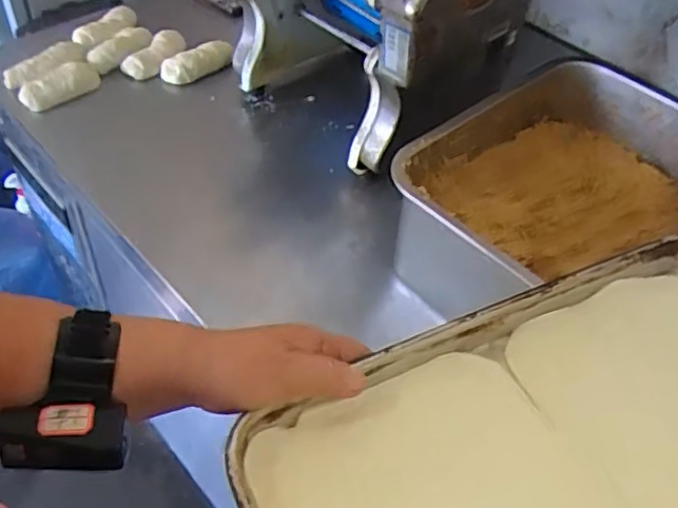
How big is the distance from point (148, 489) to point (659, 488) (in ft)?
3.745

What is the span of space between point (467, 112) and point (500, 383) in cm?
35.0

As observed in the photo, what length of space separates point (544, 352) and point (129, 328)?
28.0 cm

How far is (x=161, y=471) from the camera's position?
1.359 m

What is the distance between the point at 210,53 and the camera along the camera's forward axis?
3.037 ft

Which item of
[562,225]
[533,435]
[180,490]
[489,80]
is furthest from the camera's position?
[180,490]

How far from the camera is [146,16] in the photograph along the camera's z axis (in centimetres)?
112.2

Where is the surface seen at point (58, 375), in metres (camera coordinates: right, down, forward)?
(-0.163, 0.071, 0.360)

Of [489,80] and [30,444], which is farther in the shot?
[489,80]

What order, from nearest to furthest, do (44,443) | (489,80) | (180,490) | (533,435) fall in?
(44,443) → (533,435) → (489,80) → (180,490)

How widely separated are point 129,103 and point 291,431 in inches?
27.04

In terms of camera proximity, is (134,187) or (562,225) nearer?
(562,225)

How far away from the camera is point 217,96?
3.018 ft

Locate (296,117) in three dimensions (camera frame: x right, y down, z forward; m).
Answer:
(-0.061, -0.195, 0.907)

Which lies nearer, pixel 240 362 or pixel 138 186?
pixel 240 362

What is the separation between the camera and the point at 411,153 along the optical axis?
654mm

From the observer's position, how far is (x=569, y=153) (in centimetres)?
83.1

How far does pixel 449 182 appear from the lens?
0.717 metres

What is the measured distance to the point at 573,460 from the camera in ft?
1.348

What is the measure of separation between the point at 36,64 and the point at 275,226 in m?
0.415

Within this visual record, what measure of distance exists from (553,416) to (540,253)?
305 mm

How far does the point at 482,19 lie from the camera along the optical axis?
2.374 ft

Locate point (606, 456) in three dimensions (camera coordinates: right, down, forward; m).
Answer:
(0.165, 0.126, 0.414)
